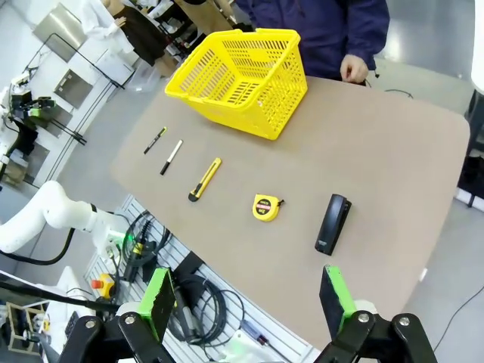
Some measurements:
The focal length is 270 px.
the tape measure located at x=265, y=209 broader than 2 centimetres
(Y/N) Y
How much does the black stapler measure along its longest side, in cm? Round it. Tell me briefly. Probably 11 centimetres.
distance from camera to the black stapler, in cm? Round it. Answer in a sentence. It's roughly 50 centimetres from the lens.
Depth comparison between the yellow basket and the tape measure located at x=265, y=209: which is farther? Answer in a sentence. The yellow basket is deeper.
